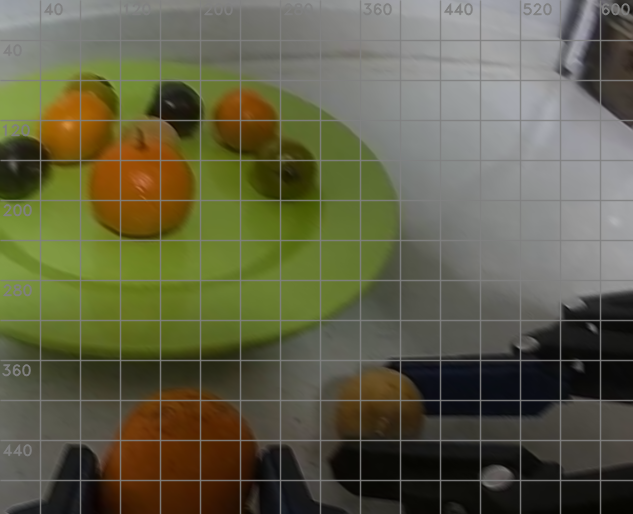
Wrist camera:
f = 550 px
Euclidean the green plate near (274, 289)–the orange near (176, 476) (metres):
0.097
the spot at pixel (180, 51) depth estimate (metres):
0.355
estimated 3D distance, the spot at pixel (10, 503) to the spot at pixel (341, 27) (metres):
0.413
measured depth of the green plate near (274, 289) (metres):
0.190
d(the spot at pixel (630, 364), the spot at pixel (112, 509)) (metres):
0.139
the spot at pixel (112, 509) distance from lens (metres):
0.099
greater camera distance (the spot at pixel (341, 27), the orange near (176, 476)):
spot at pixel (341, 27)
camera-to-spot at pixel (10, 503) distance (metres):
0.119
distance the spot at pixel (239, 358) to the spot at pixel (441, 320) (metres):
0.088
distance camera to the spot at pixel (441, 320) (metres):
0.221
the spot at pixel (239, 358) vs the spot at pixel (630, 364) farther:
spot at pixel (239, 358)
